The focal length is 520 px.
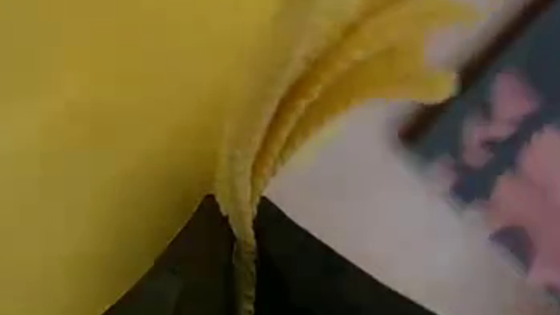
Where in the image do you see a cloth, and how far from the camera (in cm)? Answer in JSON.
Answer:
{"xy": [244, 185], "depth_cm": 10.6}

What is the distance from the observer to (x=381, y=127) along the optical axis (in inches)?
6.40

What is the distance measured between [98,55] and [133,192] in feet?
0.119

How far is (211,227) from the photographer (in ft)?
0.281

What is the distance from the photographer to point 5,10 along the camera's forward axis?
0.105 m

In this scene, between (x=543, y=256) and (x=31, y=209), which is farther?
(x=543, y=256)

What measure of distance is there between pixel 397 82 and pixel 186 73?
0.061 metres

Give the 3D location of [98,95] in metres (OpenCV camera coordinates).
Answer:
(-0.043, -0.015, 0.119)

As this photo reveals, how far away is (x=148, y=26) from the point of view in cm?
11.8

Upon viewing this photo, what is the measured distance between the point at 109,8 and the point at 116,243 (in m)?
0.061

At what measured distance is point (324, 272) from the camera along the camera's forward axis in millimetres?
73

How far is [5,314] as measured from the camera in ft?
0.430

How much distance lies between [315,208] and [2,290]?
0.095 m

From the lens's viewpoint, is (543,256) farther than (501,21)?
Yes

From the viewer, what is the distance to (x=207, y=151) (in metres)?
0.134

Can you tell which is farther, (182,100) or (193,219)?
(182,100)

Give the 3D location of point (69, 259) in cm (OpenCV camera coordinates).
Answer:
(-5.5, 2.7, 13.2)

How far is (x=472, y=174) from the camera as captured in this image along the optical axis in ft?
0.608
